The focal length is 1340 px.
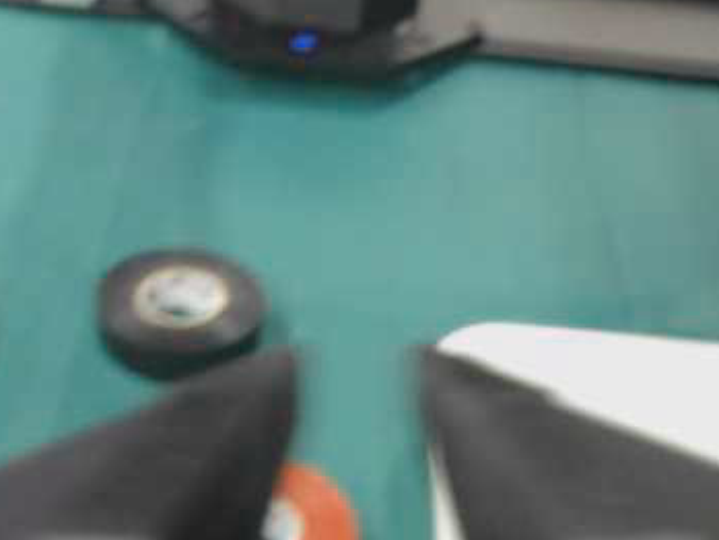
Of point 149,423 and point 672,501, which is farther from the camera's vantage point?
point 149,423

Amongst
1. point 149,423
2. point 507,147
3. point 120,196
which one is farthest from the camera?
point 507,147

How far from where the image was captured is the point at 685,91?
0.808 metres

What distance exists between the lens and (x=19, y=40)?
2.494ft

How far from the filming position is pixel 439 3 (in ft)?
2.712

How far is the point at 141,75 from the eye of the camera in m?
0.746

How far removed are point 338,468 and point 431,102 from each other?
2.103ft

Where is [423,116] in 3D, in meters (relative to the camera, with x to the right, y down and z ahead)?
(0.035, -0.085, 0.744)

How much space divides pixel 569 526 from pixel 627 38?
0.802m

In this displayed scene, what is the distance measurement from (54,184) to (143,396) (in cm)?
16.1

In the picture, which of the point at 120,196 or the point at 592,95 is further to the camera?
the point at 592,95

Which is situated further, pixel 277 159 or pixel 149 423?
pixel 277 159

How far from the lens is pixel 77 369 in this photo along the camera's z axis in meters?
0.539

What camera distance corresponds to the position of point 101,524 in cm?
8.9

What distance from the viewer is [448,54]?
791 millimetres

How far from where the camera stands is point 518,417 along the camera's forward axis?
11.5 centimetres

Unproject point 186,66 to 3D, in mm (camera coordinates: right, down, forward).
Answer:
(-97, -114, 759)

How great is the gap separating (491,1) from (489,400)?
78.4 centimetres

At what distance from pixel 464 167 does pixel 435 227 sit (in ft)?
0.204

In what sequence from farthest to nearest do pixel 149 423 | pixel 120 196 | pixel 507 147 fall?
1. pixel 507 147
2. pixel 120 196
3. pixel 149 423

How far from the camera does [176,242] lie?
0.618 meters

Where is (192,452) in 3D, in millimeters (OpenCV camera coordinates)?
(-13, 15, 107)
